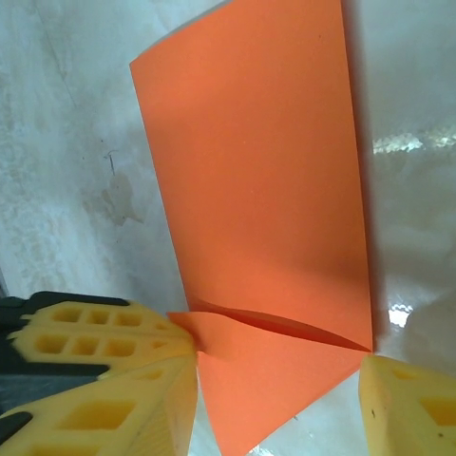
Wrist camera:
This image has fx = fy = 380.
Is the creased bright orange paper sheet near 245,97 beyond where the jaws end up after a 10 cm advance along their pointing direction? No.
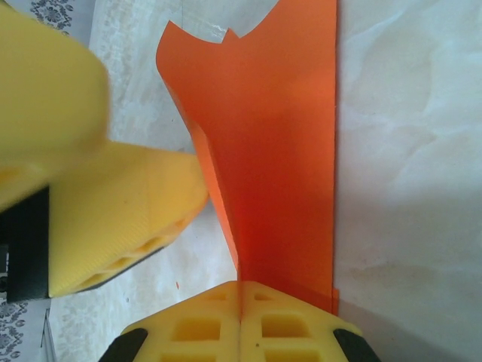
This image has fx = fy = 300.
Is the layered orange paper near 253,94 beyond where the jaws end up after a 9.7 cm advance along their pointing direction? No.
